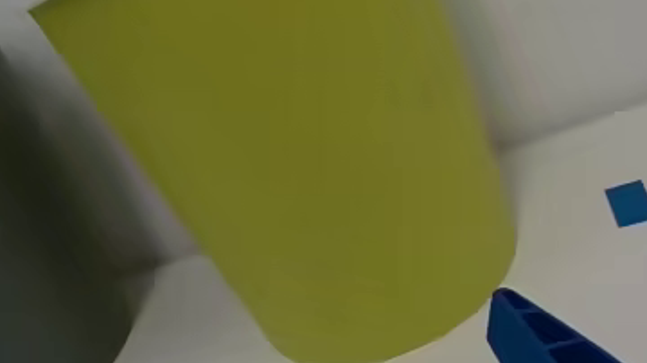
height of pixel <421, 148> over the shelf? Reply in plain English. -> Measured up from the shelf, pixel <421, 148> is at 94 mm.
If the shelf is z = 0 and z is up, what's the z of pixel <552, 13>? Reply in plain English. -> Pixel <552, 13> is 78 mm above the shelf.
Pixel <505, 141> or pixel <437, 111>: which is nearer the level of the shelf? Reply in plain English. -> The one that's lower is pixel <505, 141>.
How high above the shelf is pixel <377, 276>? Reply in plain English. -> Measured up from the shelf, pixel <377, 276> is at 47 mm.
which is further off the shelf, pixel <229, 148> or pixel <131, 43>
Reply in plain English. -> The one that's higher is pixel <131, 43>.
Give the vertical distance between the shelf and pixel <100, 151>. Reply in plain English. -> Pixel <100, 151> is 109 mm above the shelf.
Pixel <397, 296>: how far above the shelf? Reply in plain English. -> Measured up from the shelf, pixel <397, 296> is at 32 mm.
